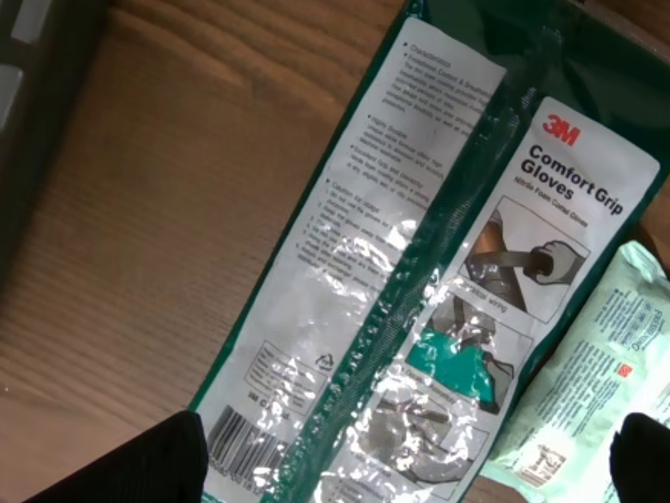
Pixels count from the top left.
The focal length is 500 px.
In the direction the gripper is pointing, how far off is the green glove package seen at (522, 118)? -> 146 mm
Using the camera on my hand, how far up or down is the green glove package seen at (522, 118) from where I point? -> Up: 35 mm
Left/right offset of the green glove package seen at (522, 118) with respect to the end effector? -> Right: 50 mm
